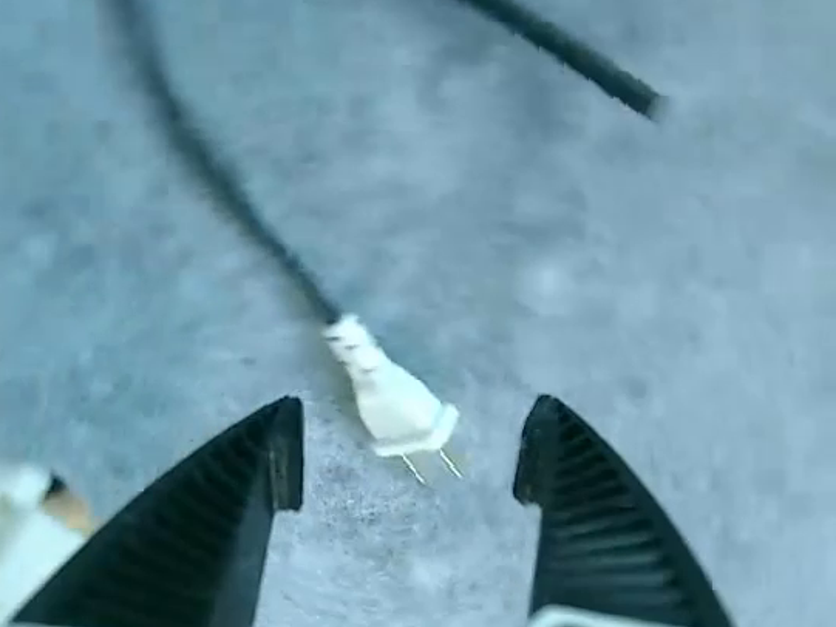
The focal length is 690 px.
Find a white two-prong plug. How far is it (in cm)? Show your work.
Position in the image: (391, 403)
Edges: (368, 429), (415, 378)
Size in the image = √((415 − 368)² + (429 − 378)²) = 69 px
Actual size ≈ 2.0 cm
Depth = focal length × actual size ÷ size in the image = 690 × 2.0 ÷ 69 = 20.0 cm
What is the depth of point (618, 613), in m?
0.079
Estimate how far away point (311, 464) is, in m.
0.193
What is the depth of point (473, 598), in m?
0.216
